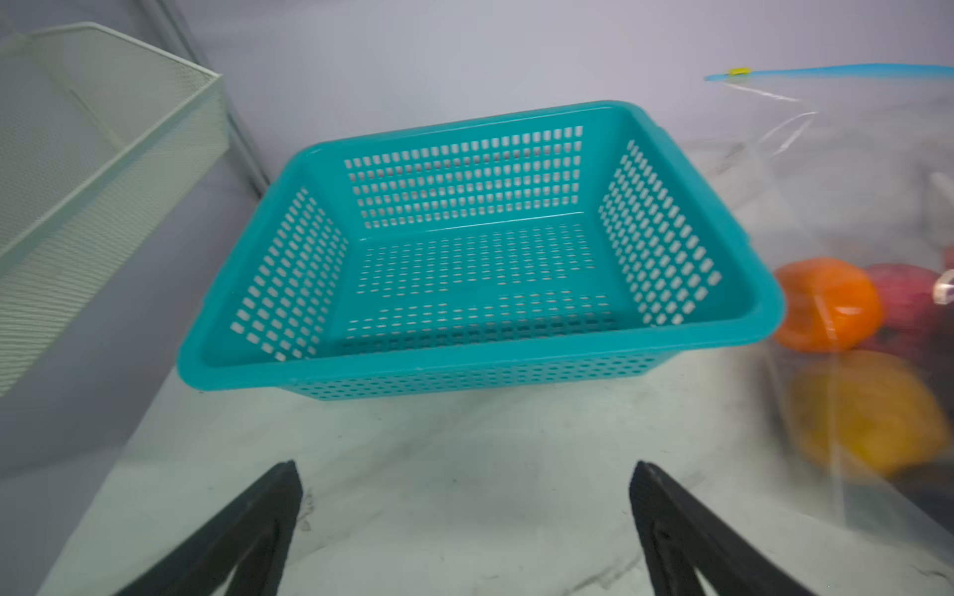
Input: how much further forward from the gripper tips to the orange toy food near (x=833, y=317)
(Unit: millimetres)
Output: 136 mm or so.
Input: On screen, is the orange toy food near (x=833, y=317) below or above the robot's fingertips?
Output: In the photo, the orange toy food near (x=833, y=317) is above the robot's fingertips.
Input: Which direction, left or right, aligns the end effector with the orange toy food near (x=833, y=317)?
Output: Right, no doubt.
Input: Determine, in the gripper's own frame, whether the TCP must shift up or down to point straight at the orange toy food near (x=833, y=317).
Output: Go down.
